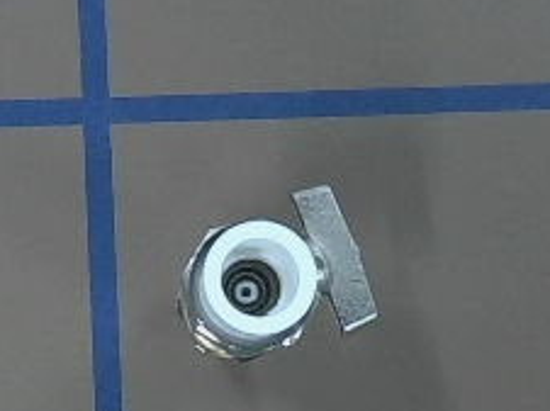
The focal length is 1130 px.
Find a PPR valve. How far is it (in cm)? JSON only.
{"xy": [256, 276], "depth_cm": 33.9}
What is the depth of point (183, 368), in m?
0.42
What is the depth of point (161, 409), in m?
0.42
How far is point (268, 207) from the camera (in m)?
0.42
